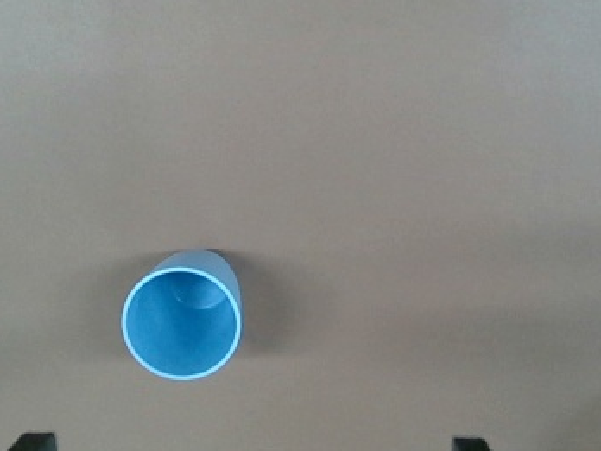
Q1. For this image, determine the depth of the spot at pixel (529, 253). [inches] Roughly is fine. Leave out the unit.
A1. 22

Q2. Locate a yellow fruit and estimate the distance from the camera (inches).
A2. yellow fruit not visible

